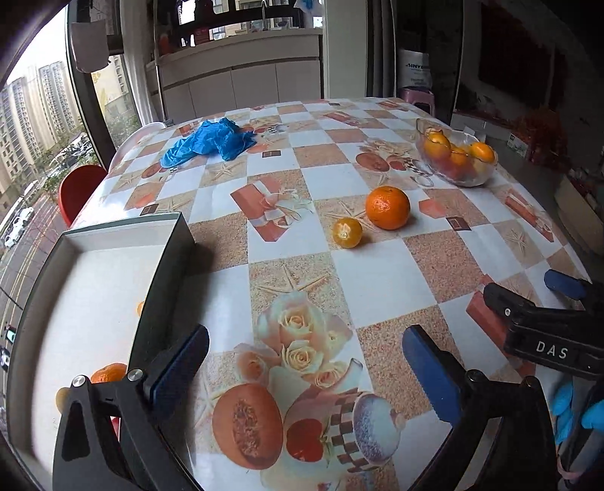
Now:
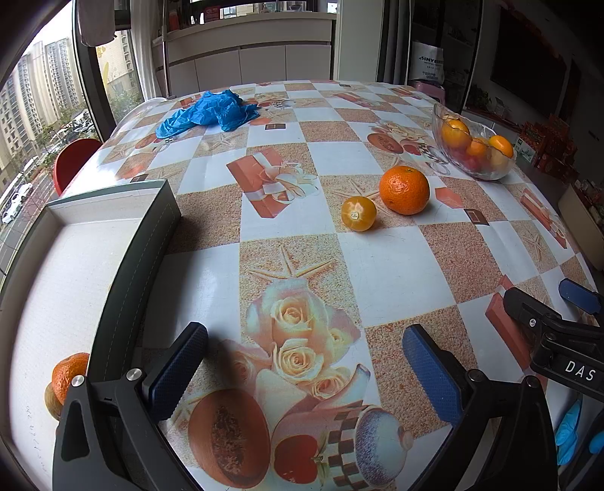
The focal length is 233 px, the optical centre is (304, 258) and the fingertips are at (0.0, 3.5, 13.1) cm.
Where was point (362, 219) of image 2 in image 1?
[350, 237]
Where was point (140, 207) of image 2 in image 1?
[157, 236]
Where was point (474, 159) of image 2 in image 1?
[456, 168]
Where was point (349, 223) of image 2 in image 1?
[339, 241]
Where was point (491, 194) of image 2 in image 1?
[475, 199]
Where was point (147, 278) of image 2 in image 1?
[170, 299]
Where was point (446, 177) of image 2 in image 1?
[430, 189]
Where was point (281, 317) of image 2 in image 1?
[287, 323]
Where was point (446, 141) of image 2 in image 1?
[428, 154]
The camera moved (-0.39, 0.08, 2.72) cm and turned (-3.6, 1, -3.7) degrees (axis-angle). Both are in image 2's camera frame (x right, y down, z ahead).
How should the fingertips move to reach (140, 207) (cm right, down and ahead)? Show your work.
Same point in image 1: (157, 236)
Lens distortion: too large to triangulate
Depth ≈ 15.2 cm
Right of the camera ≈ -13.3 cm
Down from the camera ≈ -4.1 cm
Offset = (right, down, depth) - fingertips = (-13.3, -4.1, 15.2) - (0.0, 3.5, 13.1) = (-13.3, -7.6, 2.1) cm
Between the fingers? no
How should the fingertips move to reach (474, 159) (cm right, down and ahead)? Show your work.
Same point in image 1: (456, 168)
Lens distortion: too large to triangulate
Depth ≈ 18.5 cm
Right of the camera ≈ 18.3 cm
Down from the camera ≈ -10.7 cm
Offset = (right, down, depth) - fingertips = (18.3, -10.7, 18.5) - (0.0, 3.5, 13.1) = (18.3, -14.2, 5.4) cm
Between the fingers? no
